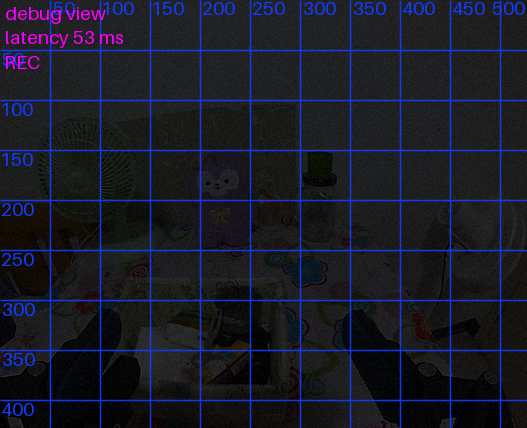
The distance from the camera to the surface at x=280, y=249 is 21.6 inches.
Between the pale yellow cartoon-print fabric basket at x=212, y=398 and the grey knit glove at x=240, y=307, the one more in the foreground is the pale yellow cartoon-print fabric basket.
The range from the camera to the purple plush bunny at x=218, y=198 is 21.5 inches.
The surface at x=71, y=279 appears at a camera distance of 17.7 inches.
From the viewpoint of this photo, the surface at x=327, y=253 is 20.8 inches away.
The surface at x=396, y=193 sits 27.2 inches from the camera.
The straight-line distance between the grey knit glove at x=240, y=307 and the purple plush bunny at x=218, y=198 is 11.9 inches.
